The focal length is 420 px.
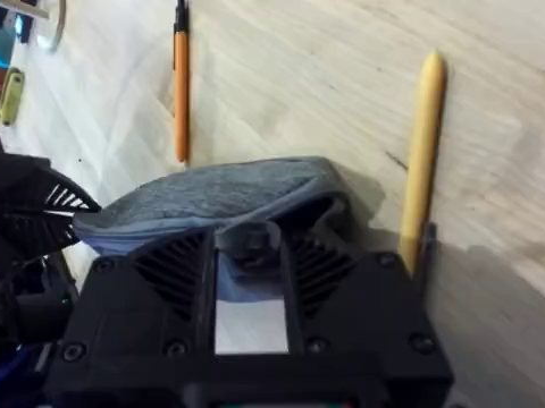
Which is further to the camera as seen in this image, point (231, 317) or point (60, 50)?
point (60, 50)

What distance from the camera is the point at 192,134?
35.5 cm

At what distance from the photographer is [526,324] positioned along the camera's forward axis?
18.5cm

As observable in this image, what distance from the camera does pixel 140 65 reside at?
42.1 cm

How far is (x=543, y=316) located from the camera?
18.1cm

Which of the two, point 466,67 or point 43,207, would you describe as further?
point 43,207

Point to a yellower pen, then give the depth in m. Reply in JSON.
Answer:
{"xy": [424, 146], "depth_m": 0.209}

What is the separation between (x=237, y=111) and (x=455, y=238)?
181mm

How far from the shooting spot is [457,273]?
8.05 inches

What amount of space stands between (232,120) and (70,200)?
0.14m

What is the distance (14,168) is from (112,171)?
0.17m

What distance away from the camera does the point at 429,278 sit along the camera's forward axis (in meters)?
0.21

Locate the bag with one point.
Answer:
[217,193]

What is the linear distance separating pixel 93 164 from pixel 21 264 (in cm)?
22.0

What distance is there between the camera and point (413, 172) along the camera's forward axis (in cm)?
21.2

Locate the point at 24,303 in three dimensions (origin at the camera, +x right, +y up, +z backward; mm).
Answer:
(-296, -119, -477)

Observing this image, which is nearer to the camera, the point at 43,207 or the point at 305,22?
the point at 305,22

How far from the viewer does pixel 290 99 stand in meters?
0.28

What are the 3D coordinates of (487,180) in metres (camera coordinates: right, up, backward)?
(0.098, 0.011, -0.196)
